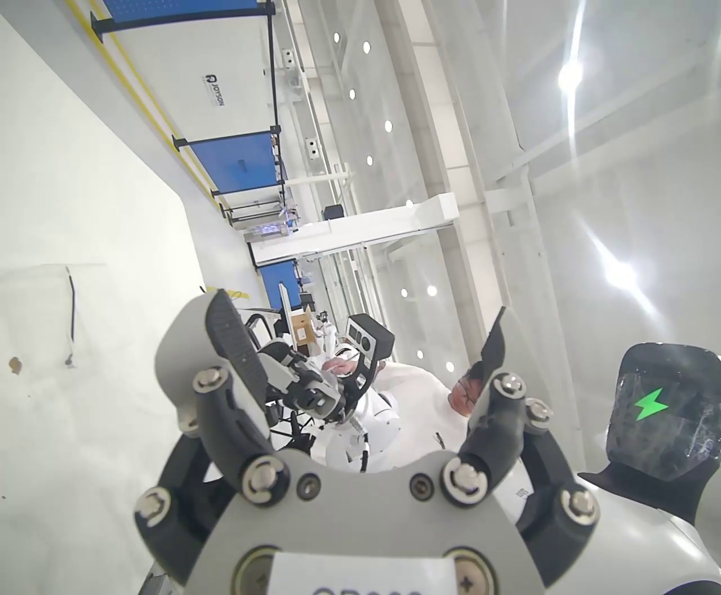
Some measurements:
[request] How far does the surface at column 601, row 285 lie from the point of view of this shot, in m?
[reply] The camera is 3.019m from the surface at column 601, row 285.
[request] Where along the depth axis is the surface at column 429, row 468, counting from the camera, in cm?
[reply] Approximately 6.2cm.
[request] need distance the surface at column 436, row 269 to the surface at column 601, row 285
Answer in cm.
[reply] That's roughly 250.0cm.
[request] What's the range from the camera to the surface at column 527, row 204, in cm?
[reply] Roughly 367.0cm.
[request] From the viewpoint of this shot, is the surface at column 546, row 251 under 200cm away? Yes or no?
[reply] no
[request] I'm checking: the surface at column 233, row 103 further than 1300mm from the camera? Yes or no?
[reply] yes
